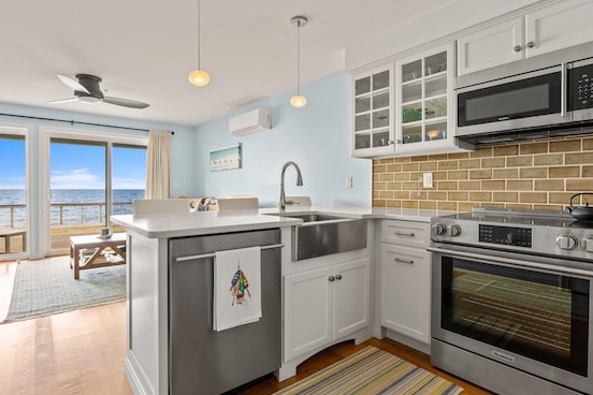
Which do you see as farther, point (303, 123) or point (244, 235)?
point (303, 123)

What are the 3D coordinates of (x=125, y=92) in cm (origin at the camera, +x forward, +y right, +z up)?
(434, -230, 140)

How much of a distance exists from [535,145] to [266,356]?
7.03ft

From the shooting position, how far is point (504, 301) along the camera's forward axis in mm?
1758

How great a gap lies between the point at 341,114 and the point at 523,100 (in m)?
1.91

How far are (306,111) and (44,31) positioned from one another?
8.55ft

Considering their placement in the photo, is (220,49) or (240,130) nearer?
(220,49)

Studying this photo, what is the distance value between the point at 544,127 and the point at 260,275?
71.6 inches

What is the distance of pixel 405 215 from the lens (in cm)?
230

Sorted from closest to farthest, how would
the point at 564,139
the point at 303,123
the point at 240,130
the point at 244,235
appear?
the point at 244,235 → the point at 564,139 → the point at 303,123 → the point at 240,130

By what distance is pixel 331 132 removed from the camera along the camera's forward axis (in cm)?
371

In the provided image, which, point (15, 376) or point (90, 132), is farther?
point (90, 132)

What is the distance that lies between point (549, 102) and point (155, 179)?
19.6 feet

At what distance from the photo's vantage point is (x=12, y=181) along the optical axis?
203 inches

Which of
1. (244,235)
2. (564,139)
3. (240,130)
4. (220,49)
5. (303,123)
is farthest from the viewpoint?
(240,130)

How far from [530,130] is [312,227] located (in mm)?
1447

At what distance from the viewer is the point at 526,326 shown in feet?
5.55

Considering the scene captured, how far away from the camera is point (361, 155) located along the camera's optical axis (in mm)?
2879

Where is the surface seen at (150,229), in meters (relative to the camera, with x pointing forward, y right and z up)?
(1.40, -0.63, -0.14)

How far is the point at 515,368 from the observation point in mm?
1715

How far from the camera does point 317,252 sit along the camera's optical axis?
6.57ft

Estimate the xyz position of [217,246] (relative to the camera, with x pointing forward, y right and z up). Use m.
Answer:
(1.56, -0.38, -0.24)

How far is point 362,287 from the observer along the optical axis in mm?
2354
